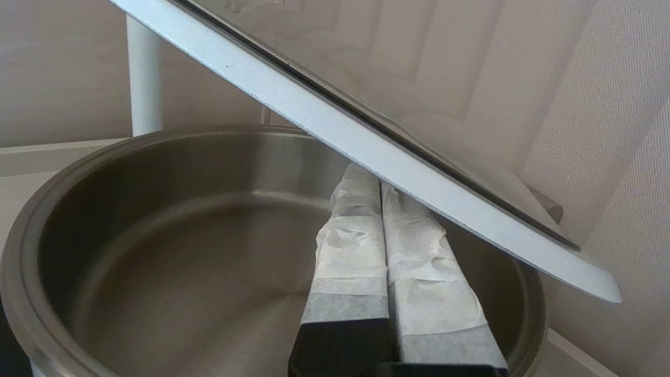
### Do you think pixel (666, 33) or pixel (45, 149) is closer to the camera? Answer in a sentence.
Pixel (666, 33) sits closer.

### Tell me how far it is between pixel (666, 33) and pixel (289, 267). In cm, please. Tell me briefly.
34.6cm

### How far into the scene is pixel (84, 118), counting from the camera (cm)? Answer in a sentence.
That's 53.2cm.

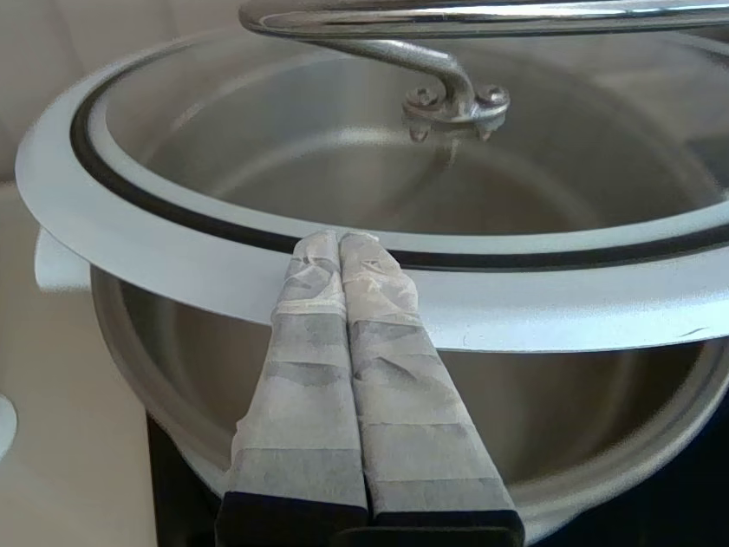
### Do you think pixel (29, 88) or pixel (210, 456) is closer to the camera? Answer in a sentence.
Pixel (210, 456) sits closer.

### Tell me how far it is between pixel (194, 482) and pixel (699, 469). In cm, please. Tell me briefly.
29.2cm

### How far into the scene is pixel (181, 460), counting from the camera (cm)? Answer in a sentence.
That's 32.6cm.

